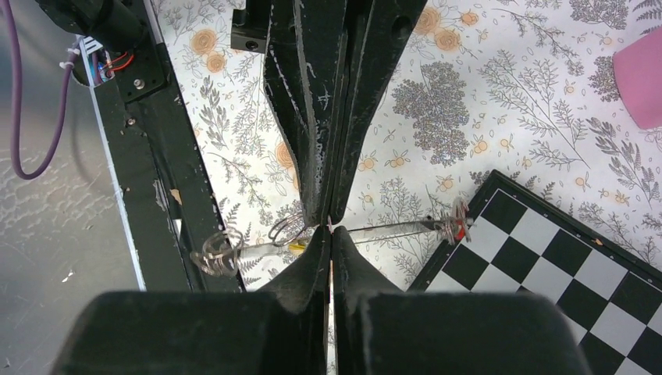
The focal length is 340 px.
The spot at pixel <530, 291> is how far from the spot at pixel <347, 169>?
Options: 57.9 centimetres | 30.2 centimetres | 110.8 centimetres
30.2 centimetres
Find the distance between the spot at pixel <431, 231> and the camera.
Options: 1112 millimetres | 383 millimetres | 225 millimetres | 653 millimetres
383 millimetres
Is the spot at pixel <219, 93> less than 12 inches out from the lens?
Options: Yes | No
No
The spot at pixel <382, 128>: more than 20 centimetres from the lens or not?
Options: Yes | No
Yes
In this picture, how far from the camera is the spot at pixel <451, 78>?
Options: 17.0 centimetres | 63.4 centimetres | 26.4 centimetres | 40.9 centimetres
40.9 centimetres
